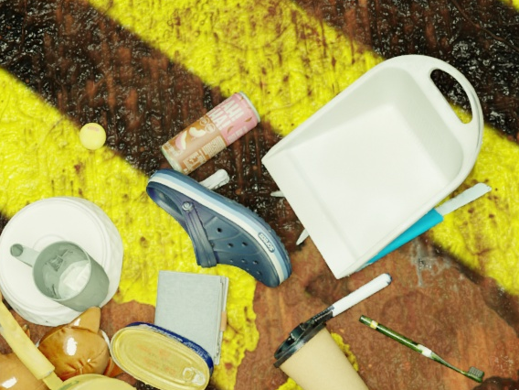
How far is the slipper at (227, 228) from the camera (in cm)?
120.0
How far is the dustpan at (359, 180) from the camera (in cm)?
113.9
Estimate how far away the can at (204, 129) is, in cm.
125.2
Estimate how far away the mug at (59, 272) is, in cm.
118.3
